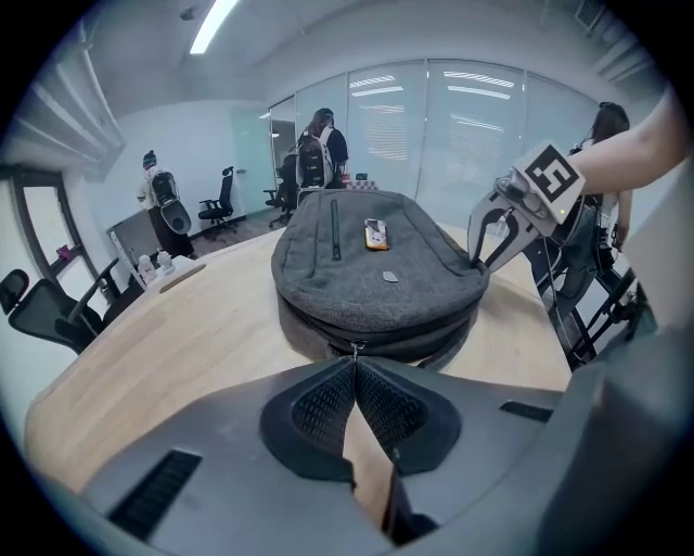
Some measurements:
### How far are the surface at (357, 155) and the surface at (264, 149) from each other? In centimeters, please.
218.3

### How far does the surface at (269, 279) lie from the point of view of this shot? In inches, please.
10.4

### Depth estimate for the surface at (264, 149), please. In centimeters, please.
262.1

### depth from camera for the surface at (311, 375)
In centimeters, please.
7.6

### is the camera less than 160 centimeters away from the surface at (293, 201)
No

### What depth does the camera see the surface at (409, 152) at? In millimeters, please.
1647

